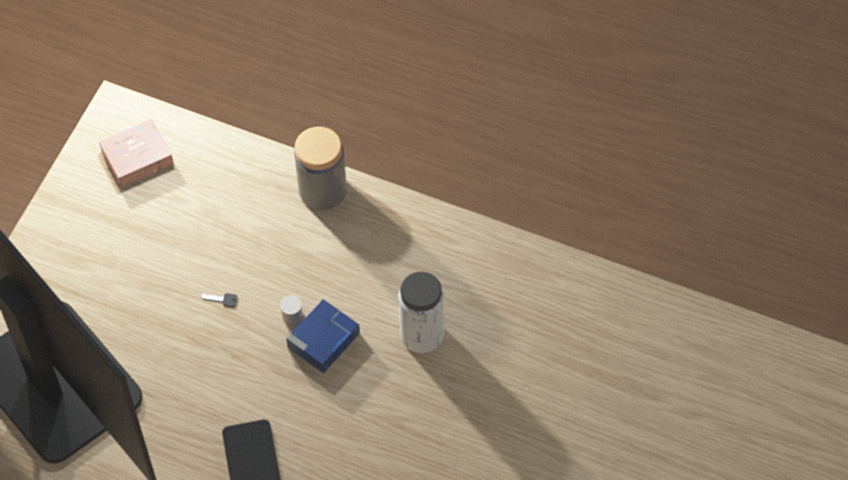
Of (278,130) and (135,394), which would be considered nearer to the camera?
(135,394)

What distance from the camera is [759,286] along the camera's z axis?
389.1 centimetres

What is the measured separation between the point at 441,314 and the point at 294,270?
265 millimetres

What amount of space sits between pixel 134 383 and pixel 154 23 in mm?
1434

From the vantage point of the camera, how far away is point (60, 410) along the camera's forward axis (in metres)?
2.92

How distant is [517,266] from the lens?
9.993 feet

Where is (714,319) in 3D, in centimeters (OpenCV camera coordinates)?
(42.1, 11.5, 299.7)

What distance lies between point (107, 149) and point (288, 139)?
97.0 cm

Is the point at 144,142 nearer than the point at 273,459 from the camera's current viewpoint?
No

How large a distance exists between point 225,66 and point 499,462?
152.1cm

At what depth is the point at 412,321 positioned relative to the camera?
9.487ft

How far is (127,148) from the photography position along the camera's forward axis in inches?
123.08

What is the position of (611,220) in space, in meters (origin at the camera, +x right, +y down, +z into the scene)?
(0.360, -0.037, 3.968)

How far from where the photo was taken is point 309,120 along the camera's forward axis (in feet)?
13.43

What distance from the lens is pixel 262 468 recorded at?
113.29 inches

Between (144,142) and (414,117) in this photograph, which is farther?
(414,117)

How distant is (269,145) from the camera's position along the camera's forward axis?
3158 millimetres
